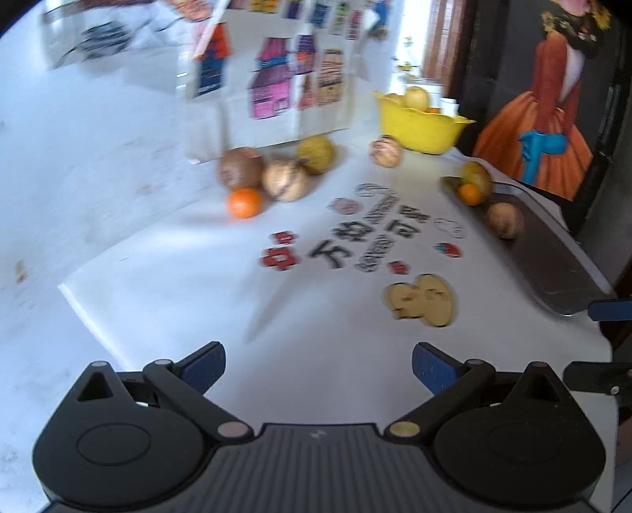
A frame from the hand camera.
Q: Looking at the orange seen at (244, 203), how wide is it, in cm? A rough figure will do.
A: 4 centimeters.
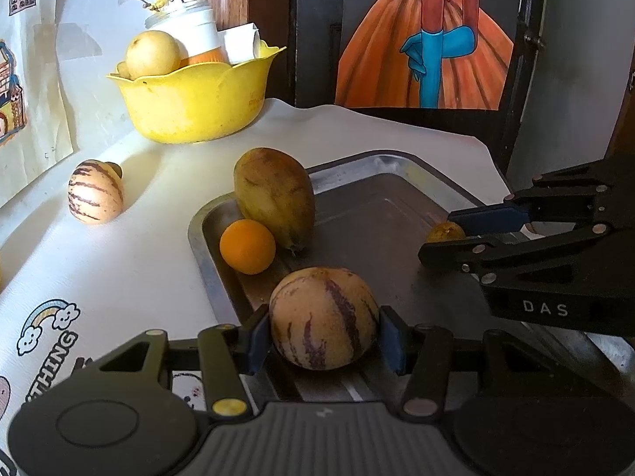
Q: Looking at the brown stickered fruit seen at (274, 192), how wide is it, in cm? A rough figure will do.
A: 5 centimeters.
